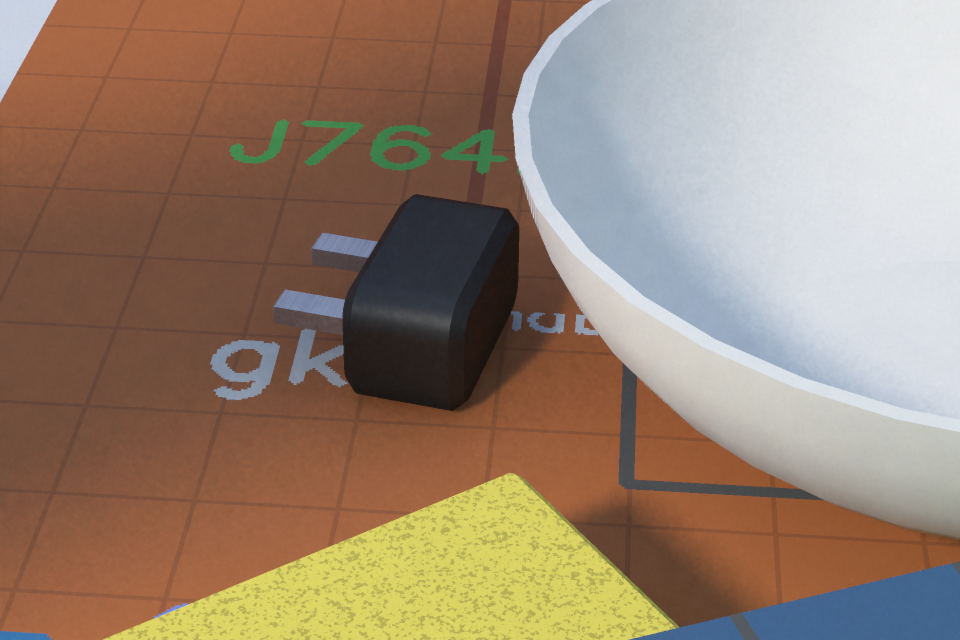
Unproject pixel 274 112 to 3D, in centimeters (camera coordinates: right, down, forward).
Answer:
(-5.0, -5.0, 49.8)

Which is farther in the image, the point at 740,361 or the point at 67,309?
the point at 67,309

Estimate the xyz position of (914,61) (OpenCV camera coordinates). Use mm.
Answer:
(97, -58, 458)

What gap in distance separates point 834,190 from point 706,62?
0.040m

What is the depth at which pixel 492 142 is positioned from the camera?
0.487 meters

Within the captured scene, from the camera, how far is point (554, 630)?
0.308 m

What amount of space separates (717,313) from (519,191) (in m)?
0.071

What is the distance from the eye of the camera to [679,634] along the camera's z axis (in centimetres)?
24.1

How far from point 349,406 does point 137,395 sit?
0.138 ft

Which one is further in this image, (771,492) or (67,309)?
(67,309)

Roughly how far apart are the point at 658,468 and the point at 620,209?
0.190ft

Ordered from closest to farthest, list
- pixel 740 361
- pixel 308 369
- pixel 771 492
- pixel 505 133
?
1. pixel 740 361
2. pixel 771 492
3. pixel 308 369
4. pixel 505 133

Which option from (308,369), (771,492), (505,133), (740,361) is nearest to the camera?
(740,361)

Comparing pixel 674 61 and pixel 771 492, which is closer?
pixel 771 492

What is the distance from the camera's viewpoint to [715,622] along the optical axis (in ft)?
0.796

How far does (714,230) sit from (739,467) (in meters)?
0.065

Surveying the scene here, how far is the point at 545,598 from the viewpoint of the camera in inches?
12.35

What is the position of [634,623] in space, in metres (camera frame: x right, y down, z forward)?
(0.023, 0.046, 0.309)

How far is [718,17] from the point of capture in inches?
17.51

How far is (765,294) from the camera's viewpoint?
0.426 meters

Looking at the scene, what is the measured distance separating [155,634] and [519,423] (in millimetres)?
111

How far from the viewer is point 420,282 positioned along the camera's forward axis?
392 mm

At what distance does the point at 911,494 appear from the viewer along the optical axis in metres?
0.322
